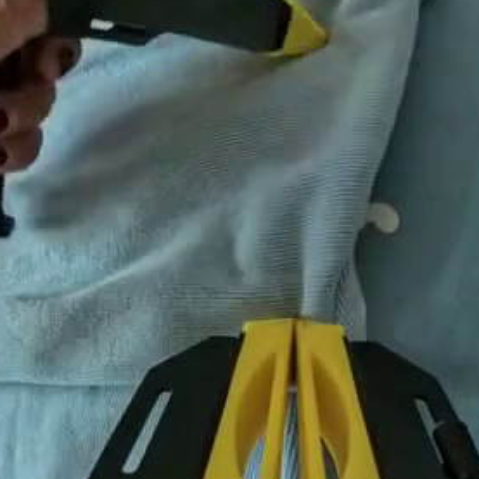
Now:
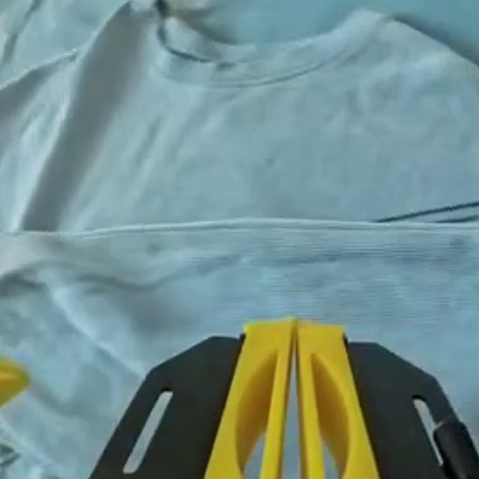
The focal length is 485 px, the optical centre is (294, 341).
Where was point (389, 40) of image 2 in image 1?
out of view
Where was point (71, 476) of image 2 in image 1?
out of view
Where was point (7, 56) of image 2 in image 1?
out of view
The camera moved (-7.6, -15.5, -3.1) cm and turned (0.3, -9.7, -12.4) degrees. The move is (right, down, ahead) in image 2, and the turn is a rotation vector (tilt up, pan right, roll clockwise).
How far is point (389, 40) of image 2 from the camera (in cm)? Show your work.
In image 1: out of view, so can't triangulate
Estimated depth ≈ 36.8 cm
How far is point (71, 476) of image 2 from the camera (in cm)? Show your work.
In image 1: out of view, so can't triangulate
Estimated depth ≈ 36.7 cm
